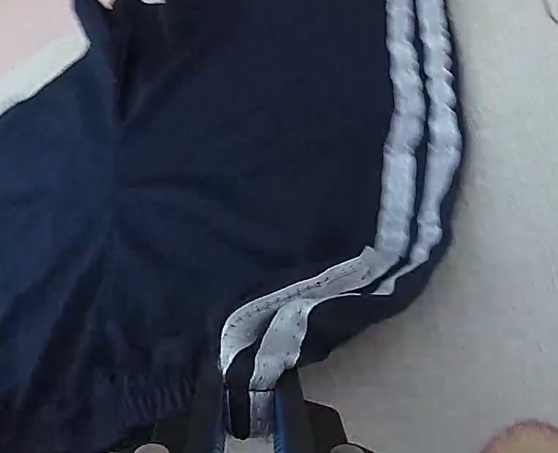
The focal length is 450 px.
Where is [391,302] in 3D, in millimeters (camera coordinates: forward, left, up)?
(169, -44, -29)

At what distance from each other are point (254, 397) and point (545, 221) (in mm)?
146

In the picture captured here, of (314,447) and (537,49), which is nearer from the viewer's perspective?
(314,447)

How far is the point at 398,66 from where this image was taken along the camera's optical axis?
21.8 cm

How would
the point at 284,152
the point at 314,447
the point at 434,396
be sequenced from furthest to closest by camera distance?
the point at 284,152 > the point at 434,396 > the point at 314,447

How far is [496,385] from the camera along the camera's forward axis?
16.1cm

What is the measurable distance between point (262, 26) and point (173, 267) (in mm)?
156

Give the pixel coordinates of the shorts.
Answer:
(188,188)

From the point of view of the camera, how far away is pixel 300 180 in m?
0.225

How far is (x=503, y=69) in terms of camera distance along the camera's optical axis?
200mm

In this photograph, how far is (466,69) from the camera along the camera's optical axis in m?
0.206

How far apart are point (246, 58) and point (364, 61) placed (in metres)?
0.072

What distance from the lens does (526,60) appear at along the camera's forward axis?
0.642 feet

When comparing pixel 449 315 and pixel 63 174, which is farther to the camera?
pixel 63 174

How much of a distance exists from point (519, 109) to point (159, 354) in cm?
21.4

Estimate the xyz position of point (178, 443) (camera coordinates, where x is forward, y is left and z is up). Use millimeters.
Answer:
(83, 20, -45)

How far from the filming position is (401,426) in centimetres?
17.0

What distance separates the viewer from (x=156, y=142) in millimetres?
252
